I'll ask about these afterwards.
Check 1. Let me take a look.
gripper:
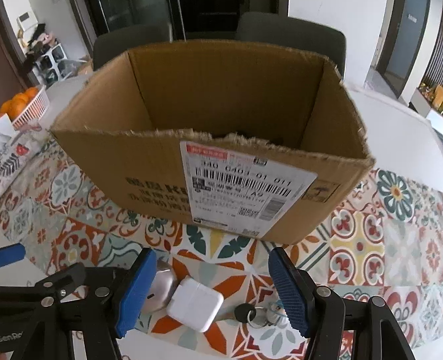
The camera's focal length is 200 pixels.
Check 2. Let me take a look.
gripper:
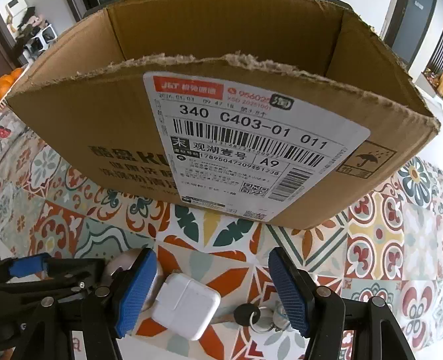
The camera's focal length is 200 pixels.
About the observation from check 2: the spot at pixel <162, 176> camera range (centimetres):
12.9
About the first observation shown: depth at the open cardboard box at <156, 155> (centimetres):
12.1
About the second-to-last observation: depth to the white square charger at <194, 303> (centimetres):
16.2
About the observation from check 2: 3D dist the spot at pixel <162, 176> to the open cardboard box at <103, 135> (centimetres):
4.8
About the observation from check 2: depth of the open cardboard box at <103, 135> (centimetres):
9.4
